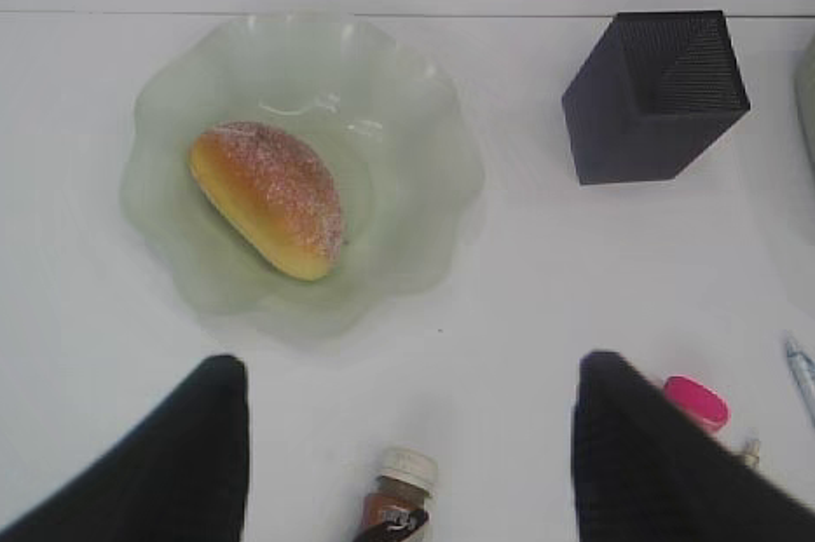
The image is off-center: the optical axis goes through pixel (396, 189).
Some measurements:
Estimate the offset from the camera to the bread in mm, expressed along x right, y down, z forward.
(-79, -9, 504)
